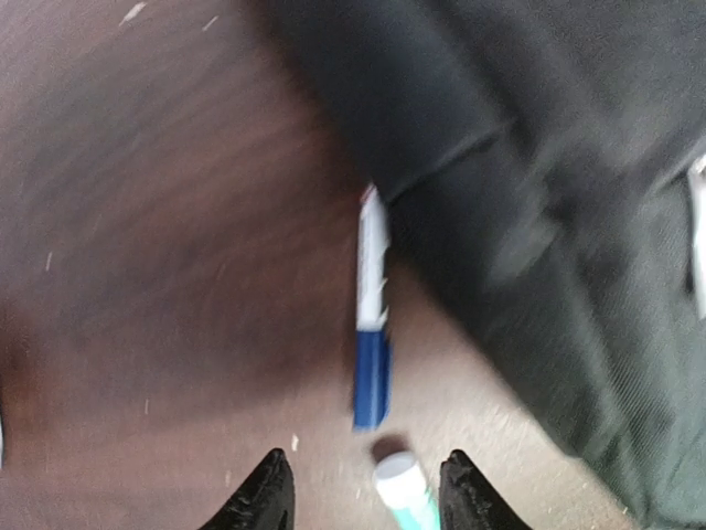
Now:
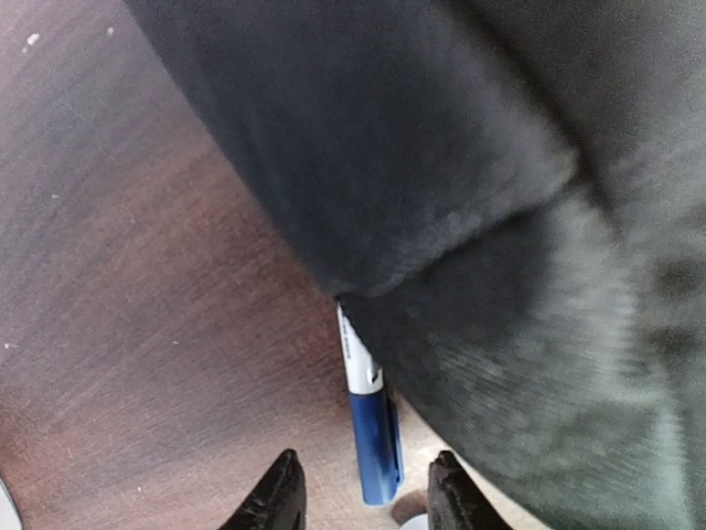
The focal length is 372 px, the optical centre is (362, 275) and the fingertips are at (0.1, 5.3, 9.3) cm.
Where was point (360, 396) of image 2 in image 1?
[365, 334]
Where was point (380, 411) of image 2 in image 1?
[379, 348]
